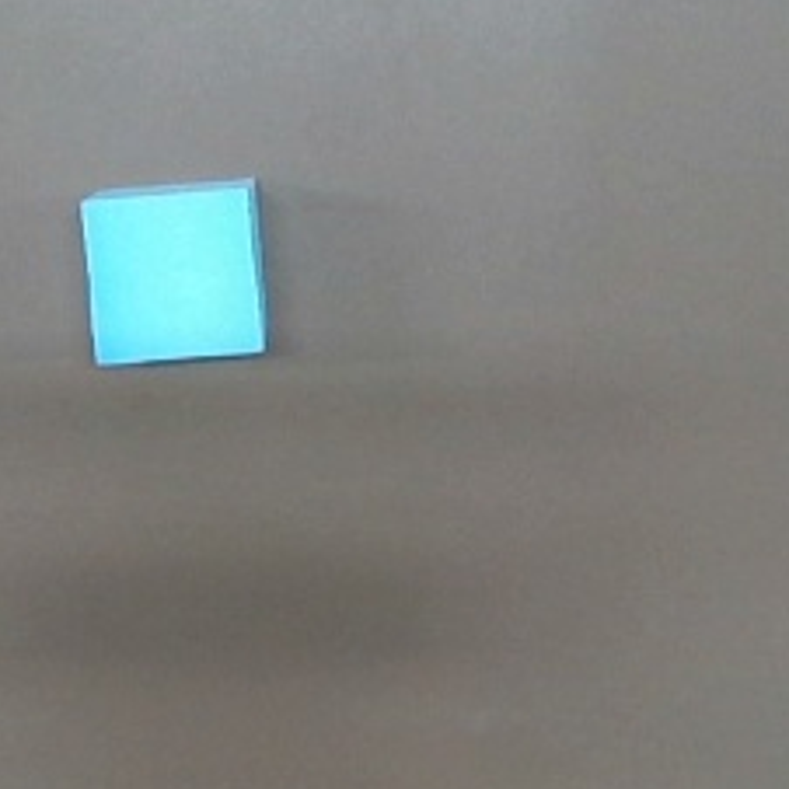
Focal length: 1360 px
### Tell me if the blue block is wider than 27 millimeters.
(A) No
(B) Yes
B

### Give me the range from the camera to the blue block.
(A) 488 millimeters
(B) 241 millimeters
A

